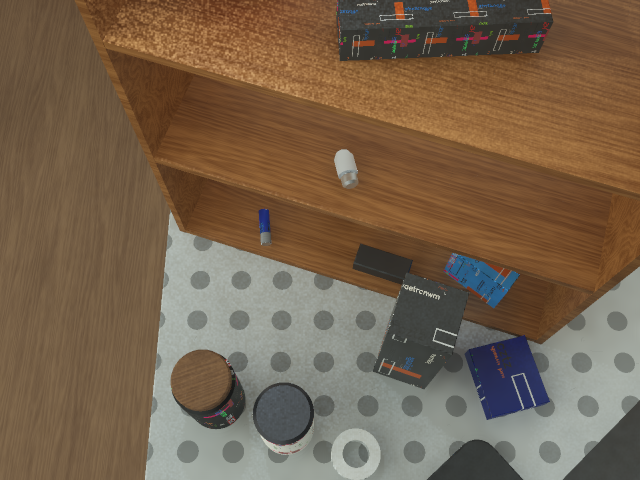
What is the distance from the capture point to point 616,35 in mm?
576

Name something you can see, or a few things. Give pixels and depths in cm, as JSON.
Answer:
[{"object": "box", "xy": [481, 278], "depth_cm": 85.0}]

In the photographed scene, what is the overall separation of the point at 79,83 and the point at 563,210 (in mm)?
1821

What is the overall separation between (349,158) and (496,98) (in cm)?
21.3

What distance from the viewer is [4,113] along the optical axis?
211.9cm

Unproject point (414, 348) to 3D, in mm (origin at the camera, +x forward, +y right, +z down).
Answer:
(711, 99, 113)

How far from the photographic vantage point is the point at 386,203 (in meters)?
0.733

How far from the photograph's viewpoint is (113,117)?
6.943 ft

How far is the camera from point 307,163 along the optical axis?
0.751 meters

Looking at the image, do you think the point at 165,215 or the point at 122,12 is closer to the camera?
the point at 122,12

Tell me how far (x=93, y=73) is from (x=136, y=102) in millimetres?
1655

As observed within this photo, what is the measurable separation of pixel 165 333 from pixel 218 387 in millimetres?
196

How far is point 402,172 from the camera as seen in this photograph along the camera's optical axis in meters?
0.747

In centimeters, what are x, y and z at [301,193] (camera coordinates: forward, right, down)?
(73.6, -2.0, -5.0)

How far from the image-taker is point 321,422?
0.845m

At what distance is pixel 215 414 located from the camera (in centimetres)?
74.1

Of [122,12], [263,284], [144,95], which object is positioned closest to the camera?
[122,12]

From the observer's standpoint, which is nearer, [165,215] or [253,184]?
[253,184]
